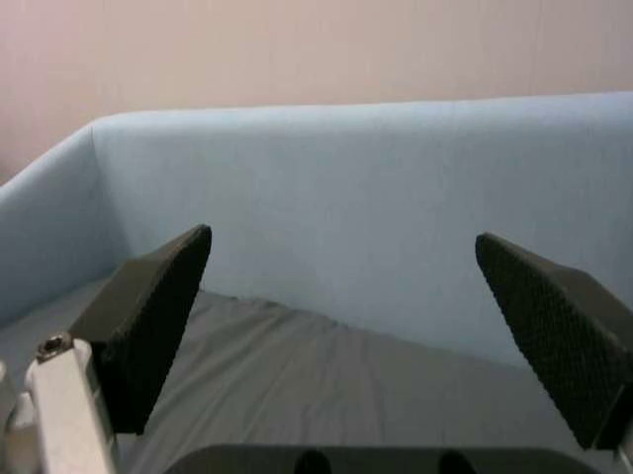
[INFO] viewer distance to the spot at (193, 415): 48.5 cm
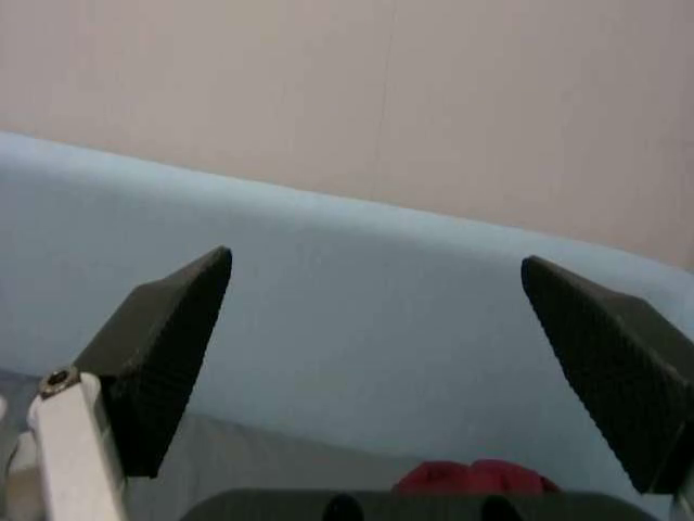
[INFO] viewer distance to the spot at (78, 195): 39.8 cm
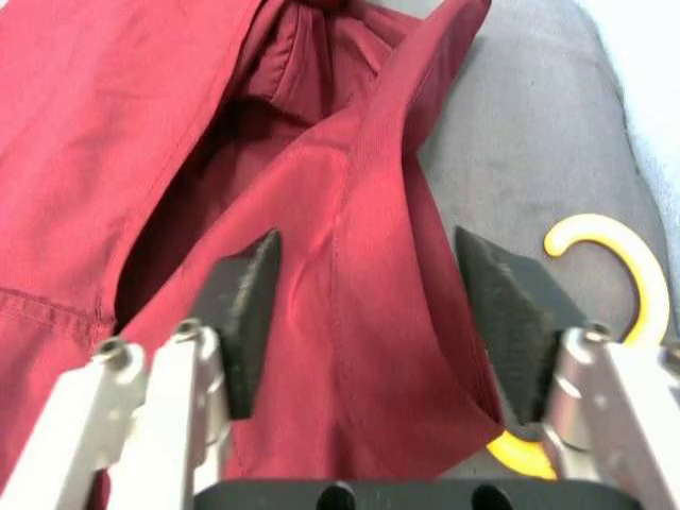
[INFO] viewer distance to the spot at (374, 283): 13.0 cm
